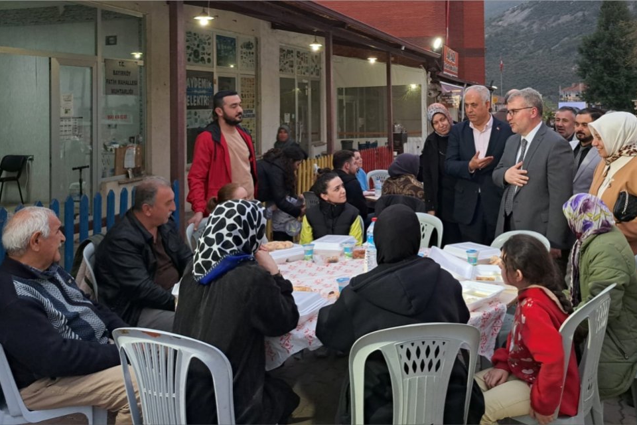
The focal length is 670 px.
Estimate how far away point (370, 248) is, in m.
3.910
